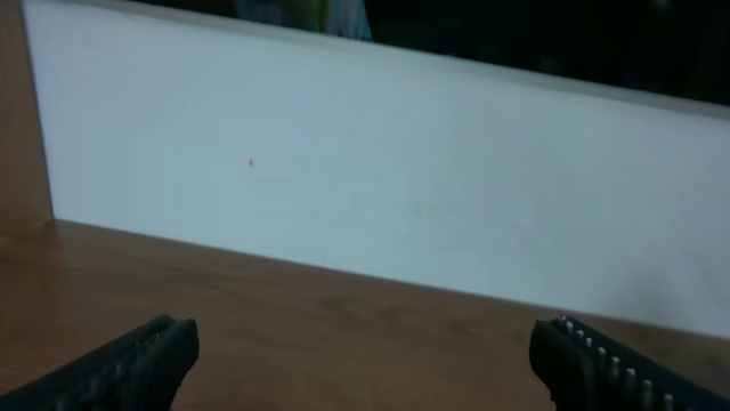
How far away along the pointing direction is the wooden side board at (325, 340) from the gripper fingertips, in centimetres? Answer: About 29.1 centimetres.
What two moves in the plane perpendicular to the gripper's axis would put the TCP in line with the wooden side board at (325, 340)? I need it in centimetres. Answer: You'd move 5.5 centimetres to the left and 30.4 centimetres down.
